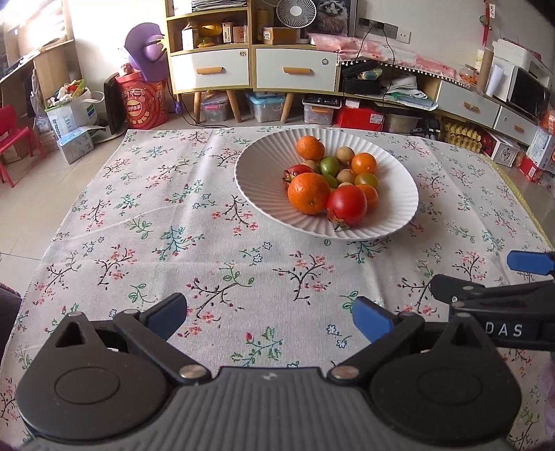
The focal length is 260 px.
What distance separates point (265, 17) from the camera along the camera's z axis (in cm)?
88.6

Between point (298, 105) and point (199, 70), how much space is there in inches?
20.39

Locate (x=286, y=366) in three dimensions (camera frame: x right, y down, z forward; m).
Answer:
(0.013, 0.100, 0.182)

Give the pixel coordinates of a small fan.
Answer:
[296,12]

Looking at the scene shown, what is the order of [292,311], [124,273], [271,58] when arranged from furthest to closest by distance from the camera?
[271,58], [124,273], [292,311]

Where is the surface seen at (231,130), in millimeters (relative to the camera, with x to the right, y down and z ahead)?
(-67, -189, 430)

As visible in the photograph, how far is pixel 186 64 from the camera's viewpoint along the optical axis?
37.09 inches

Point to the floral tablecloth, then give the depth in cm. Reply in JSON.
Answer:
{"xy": [172, 243], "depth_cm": 26.3}

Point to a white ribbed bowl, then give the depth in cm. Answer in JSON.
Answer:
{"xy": [398, 194], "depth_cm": 26.9}

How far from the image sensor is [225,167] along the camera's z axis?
342 millimetres

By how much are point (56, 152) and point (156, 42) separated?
97.6cm

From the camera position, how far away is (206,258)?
0.250 metres

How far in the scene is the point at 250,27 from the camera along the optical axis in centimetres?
83.0

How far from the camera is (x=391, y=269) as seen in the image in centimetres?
23.6

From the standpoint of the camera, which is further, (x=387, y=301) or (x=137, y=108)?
(x=137, y=108)

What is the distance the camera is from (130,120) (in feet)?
3.827

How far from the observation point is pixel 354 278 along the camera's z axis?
0.232 metres

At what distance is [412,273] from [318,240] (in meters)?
0.106

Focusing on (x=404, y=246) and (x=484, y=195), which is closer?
(x=404, y=246)

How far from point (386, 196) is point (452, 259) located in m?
0.109
